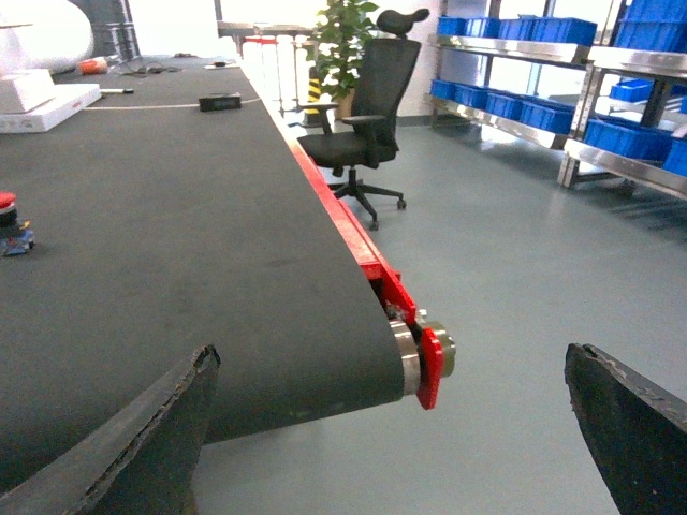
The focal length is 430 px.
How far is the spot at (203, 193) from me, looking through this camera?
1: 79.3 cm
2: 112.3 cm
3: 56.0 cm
1
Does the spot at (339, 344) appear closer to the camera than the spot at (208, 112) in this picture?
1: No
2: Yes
2
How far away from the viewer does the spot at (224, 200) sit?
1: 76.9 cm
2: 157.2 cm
1
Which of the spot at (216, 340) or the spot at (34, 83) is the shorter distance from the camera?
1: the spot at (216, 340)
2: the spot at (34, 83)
1
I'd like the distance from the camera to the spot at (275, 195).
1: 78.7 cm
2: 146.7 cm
1
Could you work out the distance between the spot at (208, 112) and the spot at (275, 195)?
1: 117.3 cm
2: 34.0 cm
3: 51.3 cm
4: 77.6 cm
4
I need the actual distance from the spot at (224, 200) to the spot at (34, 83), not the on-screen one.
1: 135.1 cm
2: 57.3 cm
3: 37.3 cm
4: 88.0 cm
4
